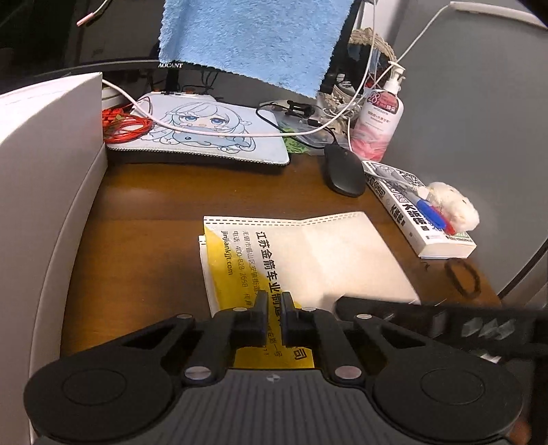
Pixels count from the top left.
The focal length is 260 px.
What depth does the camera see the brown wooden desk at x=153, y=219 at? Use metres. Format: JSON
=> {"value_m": 0.207}
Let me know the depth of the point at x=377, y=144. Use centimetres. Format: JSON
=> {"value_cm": 40.9}
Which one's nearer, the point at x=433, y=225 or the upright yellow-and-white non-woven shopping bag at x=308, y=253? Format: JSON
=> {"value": "upright yellow-and-white non-woven shopping bag at x=308, y=253"}
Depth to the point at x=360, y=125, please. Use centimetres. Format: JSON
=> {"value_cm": 41.2}
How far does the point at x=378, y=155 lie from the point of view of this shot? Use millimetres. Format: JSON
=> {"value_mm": 427}
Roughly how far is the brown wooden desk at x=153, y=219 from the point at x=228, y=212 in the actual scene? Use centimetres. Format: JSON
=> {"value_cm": 7.1}
